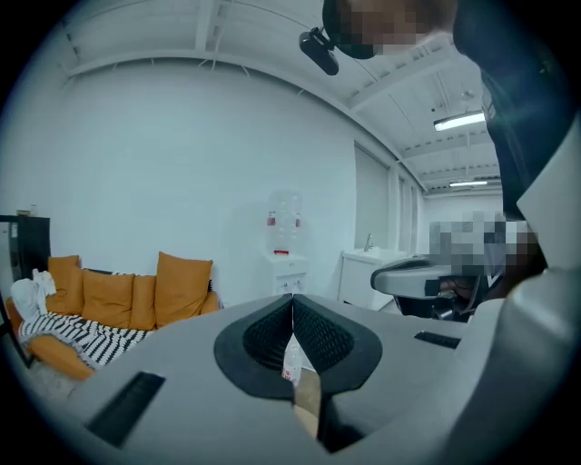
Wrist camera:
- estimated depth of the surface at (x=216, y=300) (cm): 98.3
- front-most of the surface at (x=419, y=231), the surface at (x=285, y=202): surface at (x=285, y=202)
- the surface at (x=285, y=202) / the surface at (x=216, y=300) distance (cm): 99.7
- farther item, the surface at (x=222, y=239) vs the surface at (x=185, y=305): surface at (x=222, y=239)
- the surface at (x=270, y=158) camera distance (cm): 128.7
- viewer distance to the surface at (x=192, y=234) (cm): 99.0
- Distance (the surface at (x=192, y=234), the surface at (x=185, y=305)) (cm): 55.7
